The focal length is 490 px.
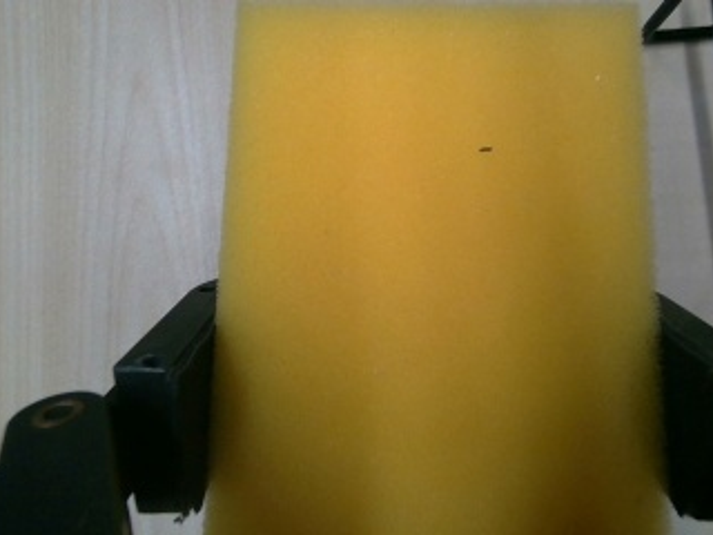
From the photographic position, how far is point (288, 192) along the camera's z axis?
67mm

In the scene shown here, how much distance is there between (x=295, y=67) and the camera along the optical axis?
69 mm

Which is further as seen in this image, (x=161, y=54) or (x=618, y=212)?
(x=161, y=54)

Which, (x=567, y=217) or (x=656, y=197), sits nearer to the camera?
(x=567, y=217)

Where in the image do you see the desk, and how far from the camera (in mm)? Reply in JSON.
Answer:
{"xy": [67, 168], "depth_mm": 166}

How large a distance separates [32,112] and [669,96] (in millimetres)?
217

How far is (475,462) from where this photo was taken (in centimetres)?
6.1

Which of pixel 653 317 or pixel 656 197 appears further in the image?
pixel 656 197

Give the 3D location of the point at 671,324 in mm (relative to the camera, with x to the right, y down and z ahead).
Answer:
(46, 8, 69)

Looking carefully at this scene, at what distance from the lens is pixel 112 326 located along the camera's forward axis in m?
0.161

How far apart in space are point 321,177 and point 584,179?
36 mm

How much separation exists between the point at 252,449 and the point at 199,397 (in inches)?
0.40

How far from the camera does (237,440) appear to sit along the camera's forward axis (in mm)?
67

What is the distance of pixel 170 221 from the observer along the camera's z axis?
0.163m

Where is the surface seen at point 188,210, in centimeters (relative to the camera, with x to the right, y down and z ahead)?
(-5.6, -1.9, 16.3)

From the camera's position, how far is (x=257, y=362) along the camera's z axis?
0.217 feet

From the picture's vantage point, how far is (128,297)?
16.1 centimetres

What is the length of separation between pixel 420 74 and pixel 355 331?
36 millimetres
